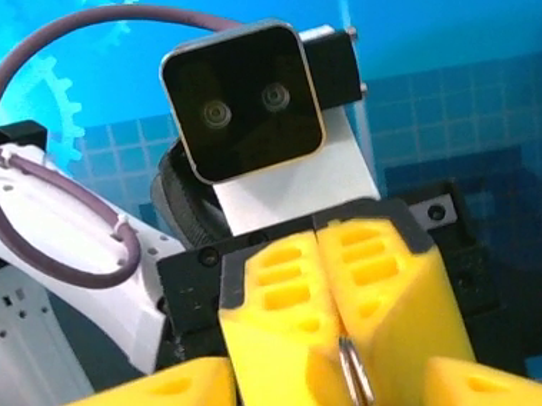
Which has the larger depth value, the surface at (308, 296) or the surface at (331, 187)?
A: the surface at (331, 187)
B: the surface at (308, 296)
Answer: A: the surface at (331, 187)
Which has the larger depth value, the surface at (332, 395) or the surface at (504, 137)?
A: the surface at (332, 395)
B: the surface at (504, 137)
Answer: B: the surface at (504, 137)
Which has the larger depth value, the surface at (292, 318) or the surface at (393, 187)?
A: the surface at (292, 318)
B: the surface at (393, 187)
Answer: B: the surface at (393, 187)
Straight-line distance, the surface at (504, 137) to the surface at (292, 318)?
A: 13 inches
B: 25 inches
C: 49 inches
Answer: B: 25 inches
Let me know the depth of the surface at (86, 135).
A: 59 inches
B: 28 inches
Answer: B: 28 inches
